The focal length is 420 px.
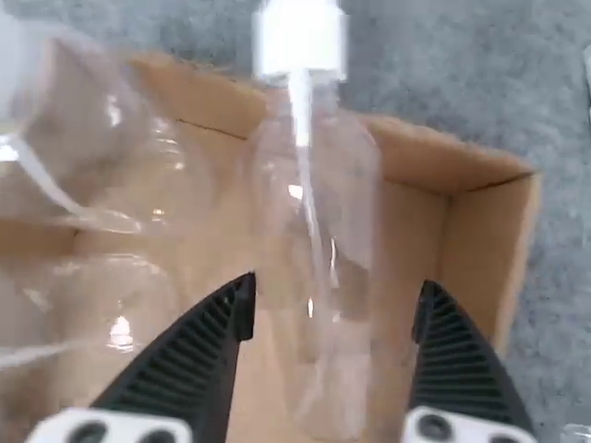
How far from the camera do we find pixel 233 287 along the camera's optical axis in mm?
124

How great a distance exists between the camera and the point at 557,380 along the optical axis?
0.17 meters

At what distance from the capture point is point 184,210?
18.6 centimetres

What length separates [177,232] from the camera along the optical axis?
7.31 inches

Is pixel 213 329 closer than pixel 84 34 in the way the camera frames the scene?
Yes

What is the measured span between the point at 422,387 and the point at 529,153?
0.442ft

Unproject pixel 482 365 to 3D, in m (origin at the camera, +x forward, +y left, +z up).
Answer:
(0.093, -0.040, -0.032)

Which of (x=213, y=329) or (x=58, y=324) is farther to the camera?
(x=58, y=324)

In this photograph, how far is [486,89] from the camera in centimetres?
18.7

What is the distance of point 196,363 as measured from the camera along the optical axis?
0.09 meters

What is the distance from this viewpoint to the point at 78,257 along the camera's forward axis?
0.615 feet

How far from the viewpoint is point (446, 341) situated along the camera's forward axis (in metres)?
0.10

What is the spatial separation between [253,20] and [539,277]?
0.17 m

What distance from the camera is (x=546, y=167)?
0.18 m

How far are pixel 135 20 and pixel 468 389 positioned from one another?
0.20 m

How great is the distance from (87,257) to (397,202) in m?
0.14

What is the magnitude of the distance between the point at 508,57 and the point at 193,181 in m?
0.15

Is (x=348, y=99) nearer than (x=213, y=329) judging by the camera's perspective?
No

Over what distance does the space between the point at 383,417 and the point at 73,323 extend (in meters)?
0.14

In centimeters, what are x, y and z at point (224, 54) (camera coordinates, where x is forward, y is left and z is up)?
(19.3, 3.6, 7.8)

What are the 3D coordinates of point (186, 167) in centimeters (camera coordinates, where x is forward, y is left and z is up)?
(18.6, 5.2, 2.4)
